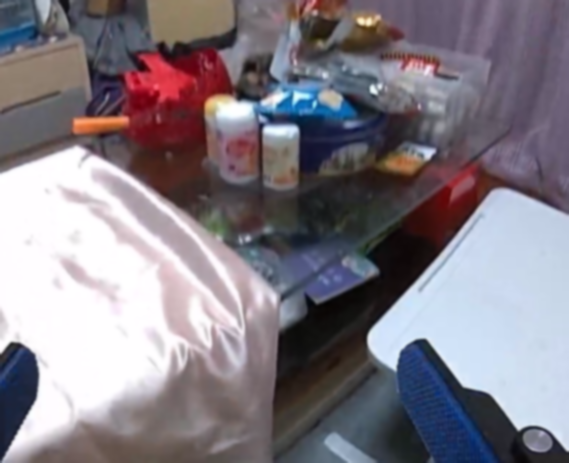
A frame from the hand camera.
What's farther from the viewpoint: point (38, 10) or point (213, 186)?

Point (38, 10)

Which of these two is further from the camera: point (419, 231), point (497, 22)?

Point (497, 22)

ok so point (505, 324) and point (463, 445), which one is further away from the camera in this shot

Point (505, 324)

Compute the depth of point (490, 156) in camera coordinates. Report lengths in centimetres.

Approx. 158.8 cm

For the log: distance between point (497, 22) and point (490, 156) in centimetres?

Approx. 50.9 cm

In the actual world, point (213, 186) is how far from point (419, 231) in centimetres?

Approx. 41.4 cm

